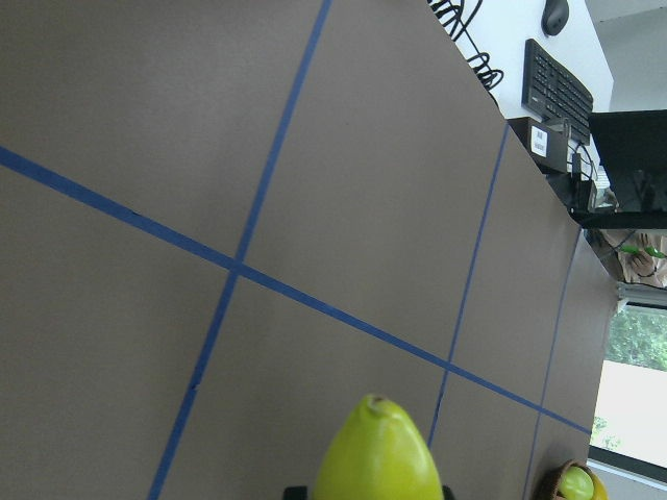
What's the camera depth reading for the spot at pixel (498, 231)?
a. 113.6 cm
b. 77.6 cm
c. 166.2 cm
b
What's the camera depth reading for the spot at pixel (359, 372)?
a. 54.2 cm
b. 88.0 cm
a
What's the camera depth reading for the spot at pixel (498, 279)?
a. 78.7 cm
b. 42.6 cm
a
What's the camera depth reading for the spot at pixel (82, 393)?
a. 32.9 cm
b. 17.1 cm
a
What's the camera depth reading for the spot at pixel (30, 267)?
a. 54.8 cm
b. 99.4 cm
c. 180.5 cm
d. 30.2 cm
d
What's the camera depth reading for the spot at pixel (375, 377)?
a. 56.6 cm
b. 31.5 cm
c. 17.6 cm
a
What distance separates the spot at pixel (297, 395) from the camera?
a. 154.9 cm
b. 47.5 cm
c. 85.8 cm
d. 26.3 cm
b
